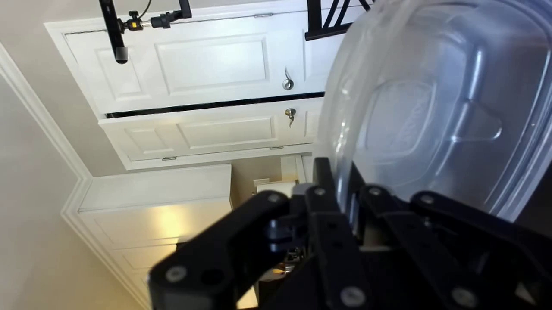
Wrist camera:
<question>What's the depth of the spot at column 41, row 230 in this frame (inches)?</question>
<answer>62.8 in, roughly.</answer>
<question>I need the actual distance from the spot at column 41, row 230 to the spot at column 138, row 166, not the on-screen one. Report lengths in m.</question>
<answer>approx 0.650 m</answer>
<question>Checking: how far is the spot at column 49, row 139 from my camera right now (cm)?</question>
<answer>171.3 cm or so.</answer>
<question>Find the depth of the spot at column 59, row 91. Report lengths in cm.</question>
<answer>It's 174.5 cm away.</answer>
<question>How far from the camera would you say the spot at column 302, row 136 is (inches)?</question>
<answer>Roughly 80.6 in.</answer>
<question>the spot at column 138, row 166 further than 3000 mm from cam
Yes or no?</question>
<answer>no</answer>
